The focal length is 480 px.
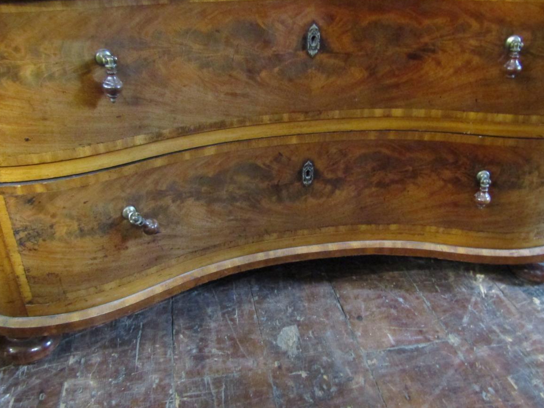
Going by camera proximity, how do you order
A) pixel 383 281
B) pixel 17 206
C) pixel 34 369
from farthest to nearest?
pixel 383 281
pixel 34 369
pixel 17 206

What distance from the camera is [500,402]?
86 cm

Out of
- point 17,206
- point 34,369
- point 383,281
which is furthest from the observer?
point 383,281

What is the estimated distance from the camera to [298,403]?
33.9 inches

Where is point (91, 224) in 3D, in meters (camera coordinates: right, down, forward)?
(-0.31, 0.04, 0.82)

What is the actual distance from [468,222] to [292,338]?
0.46 m

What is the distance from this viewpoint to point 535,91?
908 millimetres

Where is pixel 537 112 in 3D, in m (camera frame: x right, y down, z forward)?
(0.52, -0.18, 0.93)

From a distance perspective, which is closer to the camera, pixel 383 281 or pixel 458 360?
pixel 458 360

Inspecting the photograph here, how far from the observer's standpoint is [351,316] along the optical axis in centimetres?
105

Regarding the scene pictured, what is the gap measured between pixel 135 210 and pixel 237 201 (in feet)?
0.66

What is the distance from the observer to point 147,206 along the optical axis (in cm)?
86

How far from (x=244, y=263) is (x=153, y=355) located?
0.26 metres

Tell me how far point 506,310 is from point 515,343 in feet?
0.33

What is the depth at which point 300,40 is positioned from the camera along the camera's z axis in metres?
0.82

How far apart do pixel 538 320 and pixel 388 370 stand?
0.38m

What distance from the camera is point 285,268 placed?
3.92 ft

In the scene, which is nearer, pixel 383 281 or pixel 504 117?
pixel 504 117

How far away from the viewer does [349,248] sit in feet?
3.50

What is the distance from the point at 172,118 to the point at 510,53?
0.61 m

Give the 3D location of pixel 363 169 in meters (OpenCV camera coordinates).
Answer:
(0.19, -0.07, 0.98)

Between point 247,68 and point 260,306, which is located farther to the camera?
point 260,306

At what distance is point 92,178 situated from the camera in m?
0.78
